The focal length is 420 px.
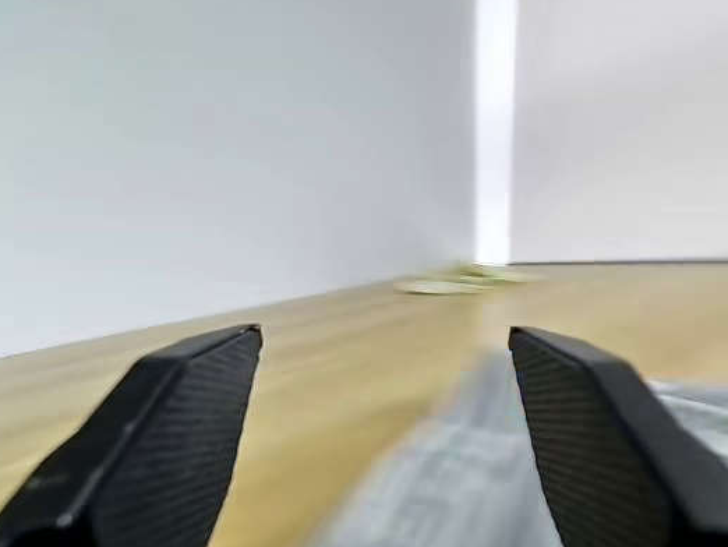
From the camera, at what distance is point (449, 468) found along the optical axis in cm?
22.7

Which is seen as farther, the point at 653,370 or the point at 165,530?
the point at 653,370

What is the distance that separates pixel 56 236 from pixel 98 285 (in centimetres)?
7.3

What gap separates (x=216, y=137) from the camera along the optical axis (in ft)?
2.018

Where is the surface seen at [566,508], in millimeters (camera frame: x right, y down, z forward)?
(36, 41, 71)

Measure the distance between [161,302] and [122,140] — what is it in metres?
0.215

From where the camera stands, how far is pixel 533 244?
96.3 centimetres

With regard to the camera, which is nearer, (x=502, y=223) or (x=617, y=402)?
(x=617, y=402)

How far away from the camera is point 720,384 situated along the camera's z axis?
0.279m

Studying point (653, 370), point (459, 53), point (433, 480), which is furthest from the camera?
point (459, 53)

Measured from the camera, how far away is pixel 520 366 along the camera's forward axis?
0.095m

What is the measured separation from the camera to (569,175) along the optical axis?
35.36 inches

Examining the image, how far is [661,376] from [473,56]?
0.766 m

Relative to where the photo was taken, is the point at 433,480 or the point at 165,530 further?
the point at 433,480

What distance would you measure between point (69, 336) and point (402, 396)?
0.457 meters

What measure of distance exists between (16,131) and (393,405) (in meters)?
0.523

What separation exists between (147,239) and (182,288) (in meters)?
0.080

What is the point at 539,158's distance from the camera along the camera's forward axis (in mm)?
934

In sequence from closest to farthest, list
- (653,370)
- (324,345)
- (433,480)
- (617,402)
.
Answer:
(617,402) → (433,480) → (653,370) → (324,345)

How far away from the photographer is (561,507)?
0.073m

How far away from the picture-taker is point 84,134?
0.531 m

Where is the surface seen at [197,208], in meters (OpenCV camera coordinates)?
(-0.236, -0.091, 0.611)

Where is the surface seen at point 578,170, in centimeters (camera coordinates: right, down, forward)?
(45.3, -21.6, 88.7)
